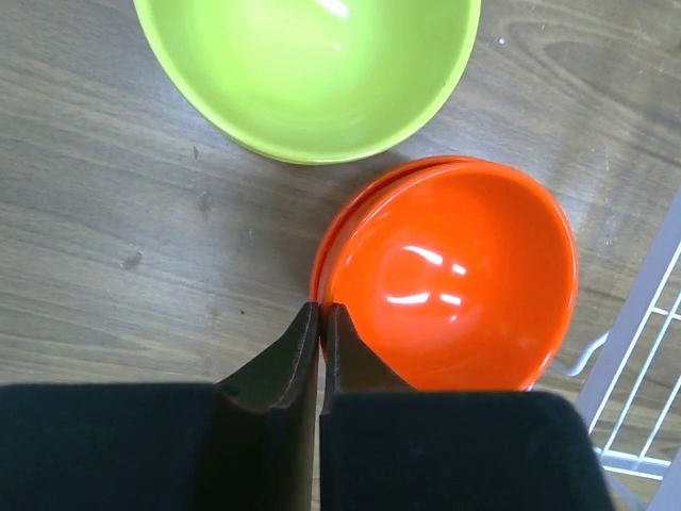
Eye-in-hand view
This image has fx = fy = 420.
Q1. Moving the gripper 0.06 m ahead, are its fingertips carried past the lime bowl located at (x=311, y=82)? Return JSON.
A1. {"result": false}

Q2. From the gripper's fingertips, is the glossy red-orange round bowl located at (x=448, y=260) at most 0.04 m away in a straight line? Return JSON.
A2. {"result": false}

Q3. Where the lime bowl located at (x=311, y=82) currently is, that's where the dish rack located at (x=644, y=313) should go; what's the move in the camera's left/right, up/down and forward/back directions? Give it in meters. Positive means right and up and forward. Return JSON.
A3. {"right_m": -0.157, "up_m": 0.097, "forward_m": -0.030}

